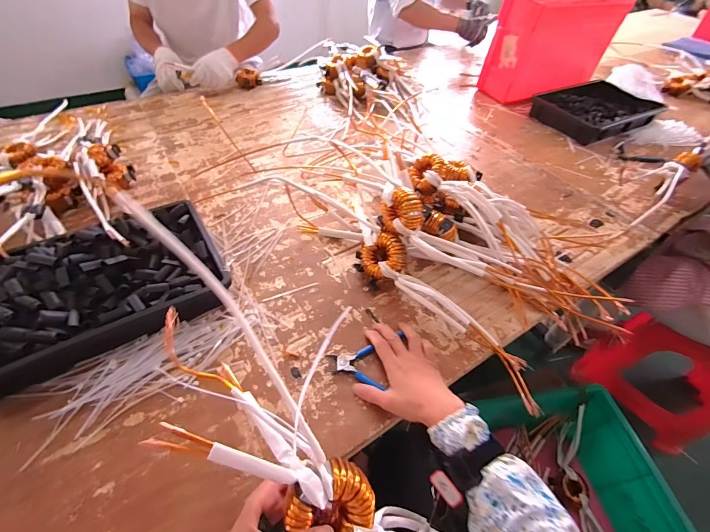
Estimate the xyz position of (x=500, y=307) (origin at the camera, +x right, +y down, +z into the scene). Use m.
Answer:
(0.250, 0.071, 0.588)

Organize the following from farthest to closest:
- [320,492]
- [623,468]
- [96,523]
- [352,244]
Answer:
[623,468] > [352,244] > [96,523] > [320,492]

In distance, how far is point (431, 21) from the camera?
1261 millimetres

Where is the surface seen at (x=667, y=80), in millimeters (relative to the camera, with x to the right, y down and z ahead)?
(1144, -679, 1258)

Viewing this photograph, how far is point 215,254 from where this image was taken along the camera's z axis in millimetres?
557

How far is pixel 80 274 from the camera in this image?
496mm

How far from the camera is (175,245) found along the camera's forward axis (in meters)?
0.279

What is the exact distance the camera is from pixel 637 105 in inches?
42.94

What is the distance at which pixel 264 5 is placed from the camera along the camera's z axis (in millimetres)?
1094

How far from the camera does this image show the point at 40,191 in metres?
0.648

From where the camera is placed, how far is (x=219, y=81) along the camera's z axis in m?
1.064

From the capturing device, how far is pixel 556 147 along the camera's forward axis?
0.972 metres

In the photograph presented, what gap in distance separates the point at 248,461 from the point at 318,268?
387 mm

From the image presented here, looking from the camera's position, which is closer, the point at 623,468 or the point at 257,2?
the point at 623,468

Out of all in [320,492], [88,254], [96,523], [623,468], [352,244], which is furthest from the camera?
[623,468]

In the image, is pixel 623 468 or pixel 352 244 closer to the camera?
pixel 352 244

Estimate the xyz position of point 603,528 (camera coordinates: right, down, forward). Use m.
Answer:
(0.584, 0.616, 0.805)

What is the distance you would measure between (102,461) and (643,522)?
103.4 cm

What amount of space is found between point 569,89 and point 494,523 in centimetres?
128.9

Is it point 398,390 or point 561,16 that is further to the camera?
point 561,16

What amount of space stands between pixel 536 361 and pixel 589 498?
0.423 meters

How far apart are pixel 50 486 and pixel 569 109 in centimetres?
143.9

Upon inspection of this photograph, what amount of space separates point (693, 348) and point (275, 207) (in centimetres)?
118.0
